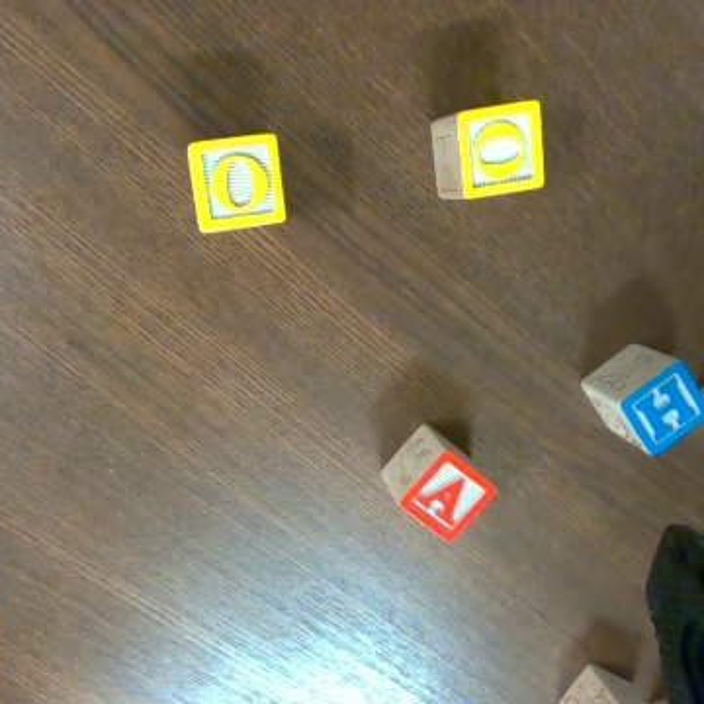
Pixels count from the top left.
- To set a cup down as far from the cube at pixel 485,139 as possible, which side of the image should it go on, right or left?
- Left.
- If the block at pixel 642,392 and the cube at pixel 485,139 were swept rightward together in the camera's view, which of the cube at pixel 485,139 or the block at pixel 642,392 would be at the back, liable to be bumped from behind?
- The cube.
